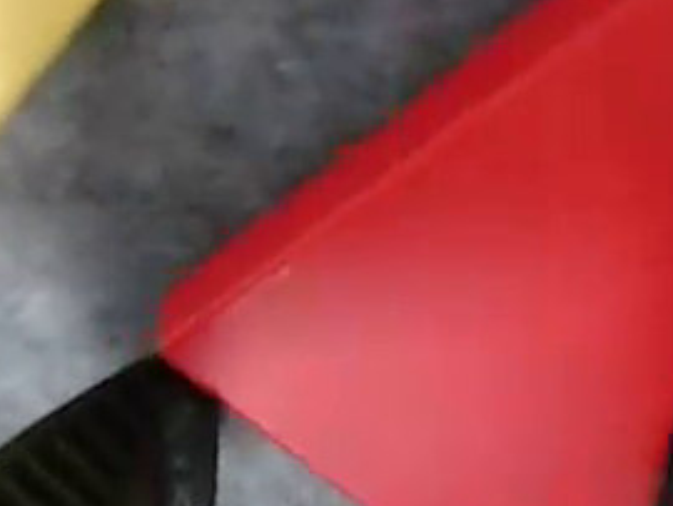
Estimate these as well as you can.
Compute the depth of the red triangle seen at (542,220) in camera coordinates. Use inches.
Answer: About 3.8 in.
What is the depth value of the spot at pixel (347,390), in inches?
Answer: I'd say 4.2 in.
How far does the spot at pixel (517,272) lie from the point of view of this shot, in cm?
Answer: The depth is 9.9 cm.
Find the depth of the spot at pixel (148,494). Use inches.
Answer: Looks like 4.2 in.
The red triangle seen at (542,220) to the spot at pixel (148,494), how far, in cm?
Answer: 4.5 cm or so.
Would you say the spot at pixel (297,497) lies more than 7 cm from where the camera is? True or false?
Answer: True.
